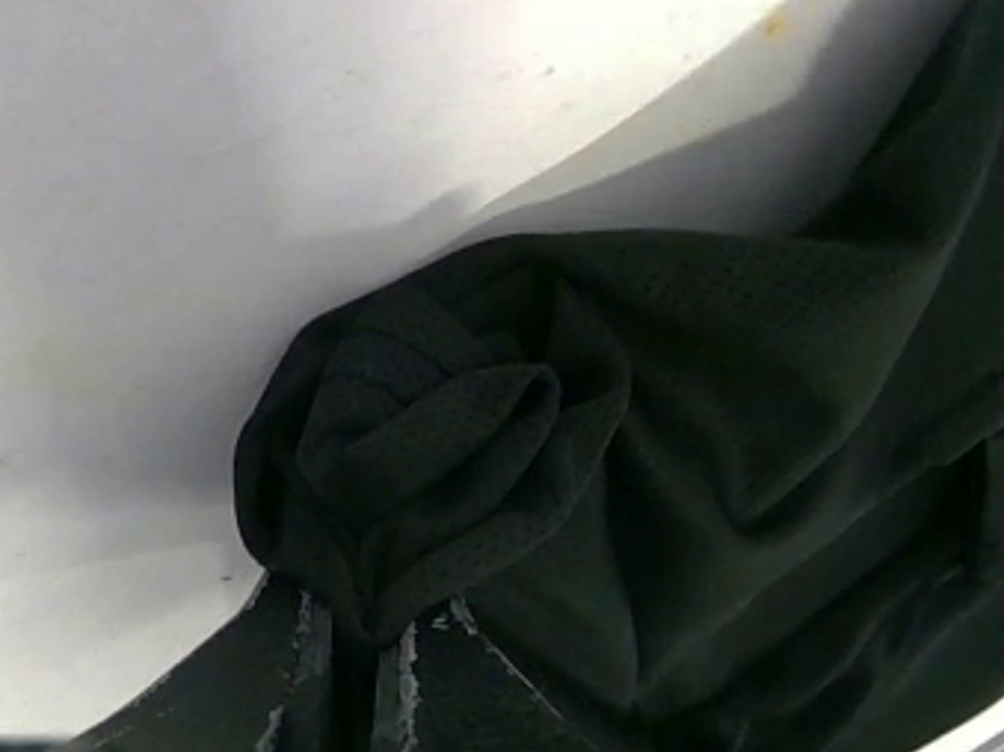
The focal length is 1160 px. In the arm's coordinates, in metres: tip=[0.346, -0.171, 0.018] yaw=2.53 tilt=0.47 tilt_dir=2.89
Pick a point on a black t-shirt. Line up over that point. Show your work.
Black t-shirt: pixel (430, 448)
Where the gripper would land: (353, 503)
Offset right in the image ≈ 0.004 m
Offset up in the image ≈ 0.020 m
Image right, in the arm's axes = (cos(yaw), sin(yaw)) = (cos(2.53), sin(2.53)) = (-0.819, 0.574)
Image up, in the arm's axes = (-sin(yaw), cos(yaw)) = (-0.574, -0.819)
Move = offset right · image right + offset up · image up = 0.004 · (-0.819, 0.574) + 0.020 · (-0.574, -0.819) = (-0.015, -0.014) m
Target = tip + move = (0.346, -0.171) + (-0.015, -0.014) = (0.331, -0.185) m
Distance to move = √((-0.015)² + (-0.014)²) = 0.021 m
Lined up to begin with (within 0.02 m)? 0.021 ≥ 0.02, so no
